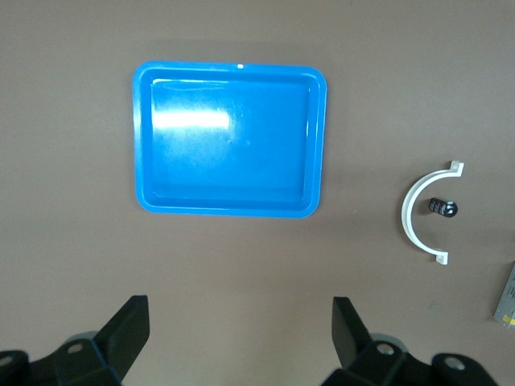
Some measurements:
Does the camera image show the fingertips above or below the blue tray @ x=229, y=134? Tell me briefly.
In the camera image, the fingertips are below the blue tray @ x=229, y=134.
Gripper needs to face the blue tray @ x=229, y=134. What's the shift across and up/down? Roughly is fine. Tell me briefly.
Roughly 5 cm to the left and 14 cm up.
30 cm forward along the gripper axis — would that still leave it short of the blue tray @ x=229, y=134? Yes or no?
yes
